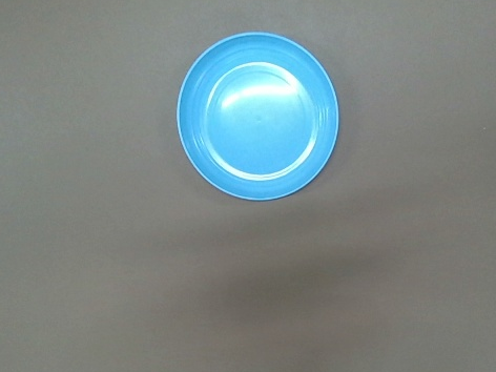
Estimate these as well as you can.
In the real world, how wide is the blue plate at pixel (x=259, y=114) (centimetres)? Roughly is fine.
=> 20
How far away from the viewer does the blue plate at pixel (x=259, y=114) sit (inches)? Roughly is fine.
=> 20
